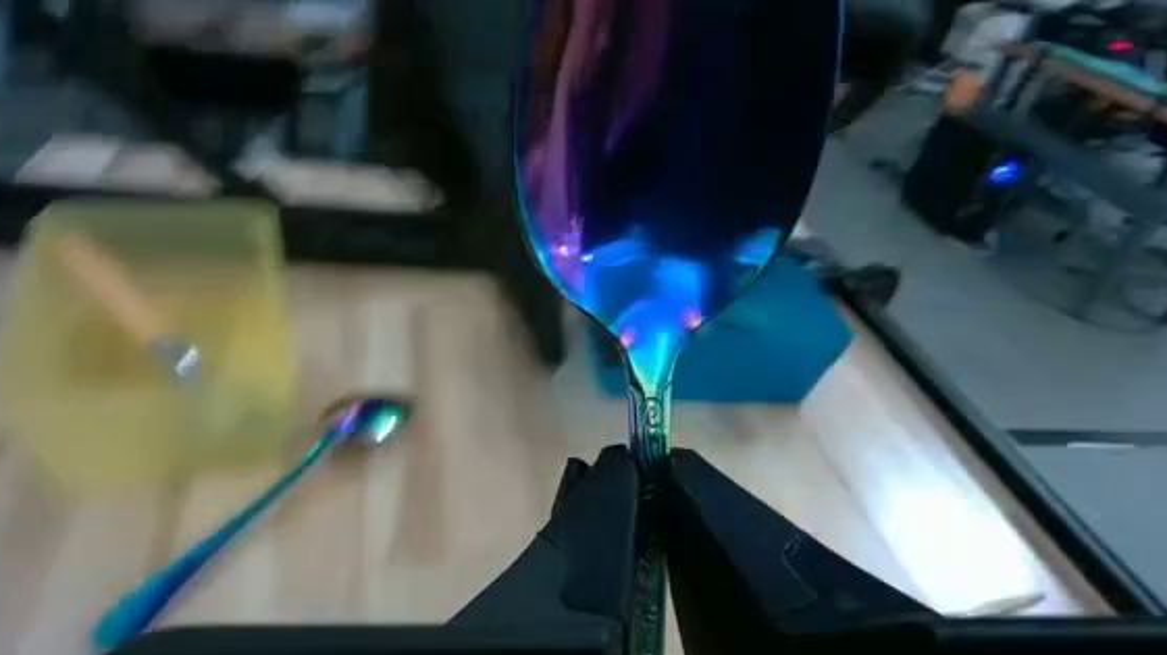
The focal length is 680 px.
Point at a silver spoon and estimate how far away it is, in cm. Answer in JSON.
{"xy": [362, 418], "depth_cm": 40.2}
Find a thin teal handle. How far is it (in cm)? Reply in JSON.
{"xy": [136, 610], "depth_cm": 29.2}
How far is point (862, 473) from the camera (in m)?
0.477
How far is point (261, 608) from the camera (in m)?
0.309
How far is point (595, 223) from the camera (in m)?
0.104
